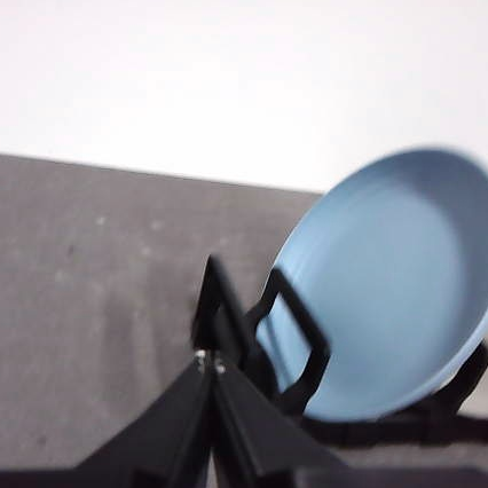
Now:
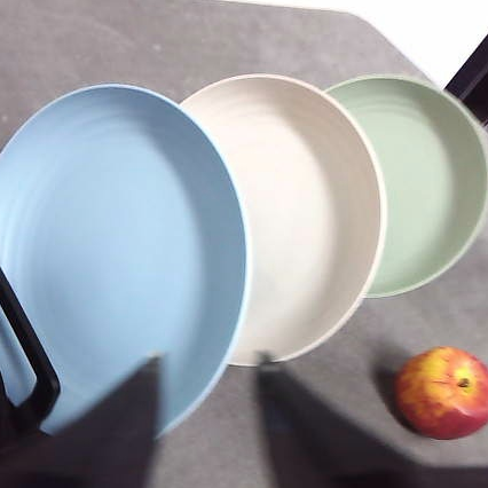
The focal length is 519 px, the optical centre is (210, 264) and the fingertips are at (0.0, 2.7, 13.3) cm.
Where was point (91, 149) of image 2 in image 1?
[369, 210]
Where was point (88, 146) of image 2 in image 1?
[368, 208]
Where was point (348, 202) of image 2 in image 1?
out of view
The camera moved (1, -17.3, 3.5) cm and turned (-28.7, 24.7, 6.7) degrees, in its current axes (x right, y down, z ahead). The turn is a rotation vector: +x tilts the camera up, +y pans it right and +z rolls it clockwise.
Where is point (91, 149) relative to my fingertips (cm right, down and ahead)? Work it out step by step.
In image 1: (369, 210)
Lens distortion: small
Corrected for the turn = (369, 210) rotated by (28.7, -24.7, -6.7) degrees = (118, -99)
Shift in y = -99 − 149 = -248 px
Pixels from centre = -99 − 264 = -363 px
Depth = (focal length × move down − pixels from centre × move ahead) / shift = (519 × (-17.3) − (-363) × 3.5) / (-248) = (-8978.7 − (-1270.5)) / (-248) = -7708.2 / (-248) = 31.1 cm
Right of the camera = (x − centre x) × depth / focal length = (91 − 210) × 31.1 / 519 = -7.1 cm
Down from the camera = (y − centre y) × depth / focal length = (149 − 264) × 31.1 / 519 = -6.9 cm
Offset = (right, down, depth) − fingertips = (-7.1, -6.9, 31.1) − (0.0, 2.7, 13.3) = (-7.1, -9.6, 17.8) cm
Between the fingers? no
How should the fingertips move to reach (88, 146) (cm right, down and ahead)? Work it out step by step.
In image 1: (368, 208)
Lens distortion: small
Corrected for the turn = (368, 208) rotated by (28.7, -24.7, -6.7) degrees = (117, -102)
Shift in y = -102 − 146 = -248 px
Pixels from centre = -102 − 264 = -366 px
Depth = (focal length × move down − pixels from centre × move ahead) / shift = (519 × (-17.3) − (-366) × 3.5) / (-248) = (-8978.7 − (-1281)) / (-248) = -7697.7 / (-248) = 31.0 cm
Right of the camera = (x − centre x) × depth / focal length = (88 − 210) × 31.0 / 519 = -7.3 cm
Down from the camera = (y − centre y) × depth / focal length = (146 − 264) × 31.0 / 519 = -7.0 cm
Offset = (right, down, depth) − fingertips = (-7.3, -7.0, 31.0) − (0.0, 2.7, 13.3) = (-7.3, -9.7, 17.7) cm
Between the fingers? no
